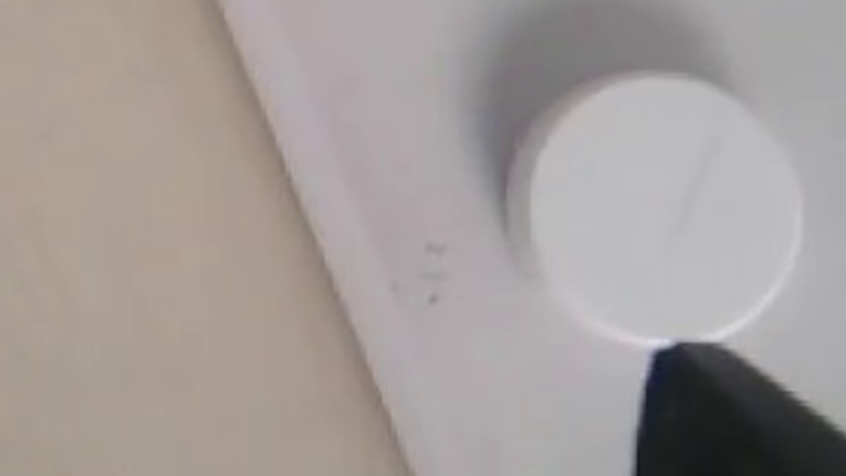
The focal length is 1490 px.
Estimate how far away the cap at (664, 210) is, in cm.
20.2
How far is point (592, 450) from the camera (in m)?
0.214
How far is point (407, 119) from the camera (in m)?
0.222
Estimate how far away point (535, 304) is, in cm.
21.8
